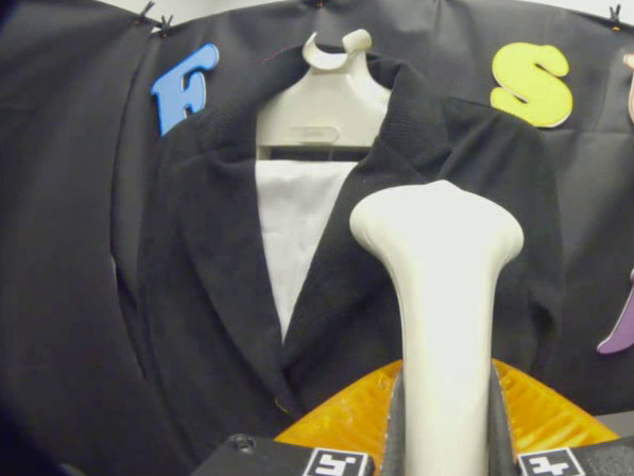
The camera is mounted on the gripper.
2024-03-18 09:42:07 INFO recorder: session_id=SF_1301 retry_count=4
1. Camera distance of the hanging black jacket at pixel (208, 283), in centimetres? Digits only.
26.7
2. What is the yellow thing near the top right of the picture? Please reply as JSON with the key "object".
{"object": "a yellow letter S"}
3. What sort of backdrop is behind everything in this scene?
The backdrop is a black sheet of material held up by clips, with colourful letters on it.
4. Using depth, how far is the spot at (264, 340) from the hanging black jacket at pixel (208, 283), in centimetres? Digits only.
6.7
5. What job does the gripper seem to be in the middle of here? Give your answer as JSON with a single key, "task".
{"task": "handling a smooth white object in front of hanging clothing, possibly to hang up or take down a garment"}
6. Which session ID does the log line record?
SF_1301
